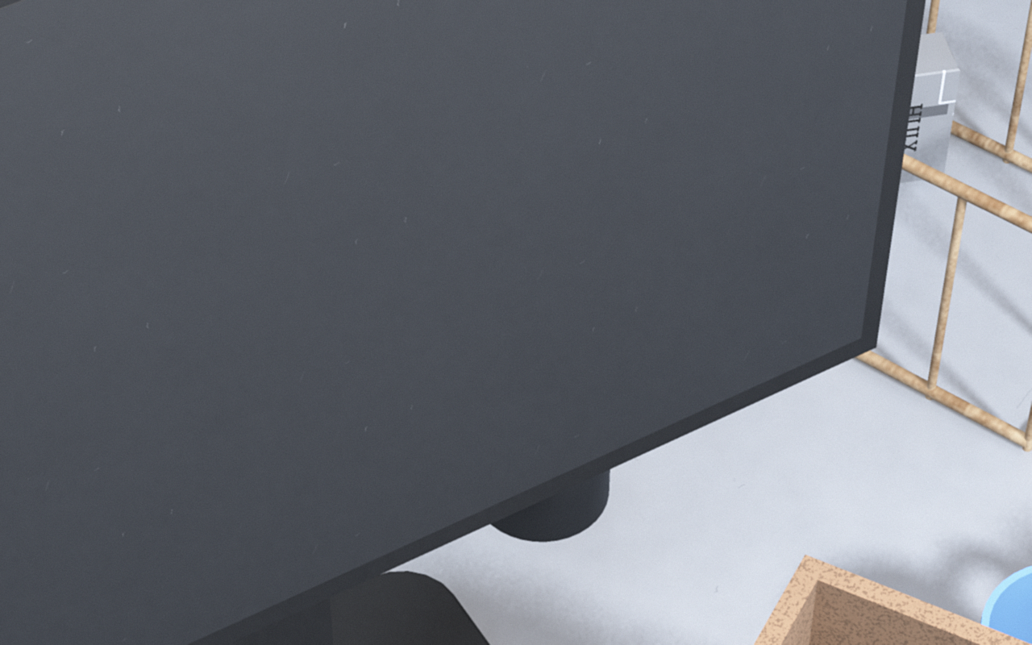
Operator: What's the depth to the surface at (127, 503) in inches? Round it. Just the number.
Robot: 38
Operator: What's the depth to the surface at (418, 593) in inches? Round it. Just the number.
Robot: 48
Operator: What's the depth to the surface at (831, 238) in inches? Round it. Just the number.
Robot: 42
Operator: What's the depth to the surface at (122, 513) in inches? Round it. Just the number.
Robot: 38
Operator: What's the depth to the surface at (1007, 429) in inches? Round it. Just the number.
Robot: 51
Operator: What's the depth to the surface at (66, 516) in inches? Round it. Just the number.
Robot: 37
